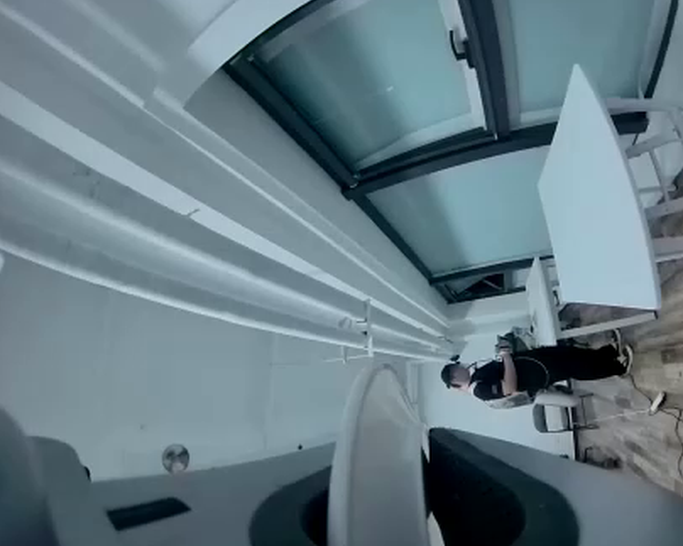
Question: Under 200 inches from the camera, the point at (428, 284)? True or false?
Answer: true

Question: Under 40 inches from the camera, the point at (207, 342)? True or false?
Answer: false

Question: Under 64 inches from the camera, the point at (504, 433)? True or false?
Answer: false

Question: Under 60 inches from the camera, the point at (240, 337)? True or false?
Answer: false

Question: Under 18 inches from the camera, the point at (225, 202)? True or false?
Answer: false

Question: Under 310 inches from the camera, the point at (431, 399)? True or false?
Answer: true

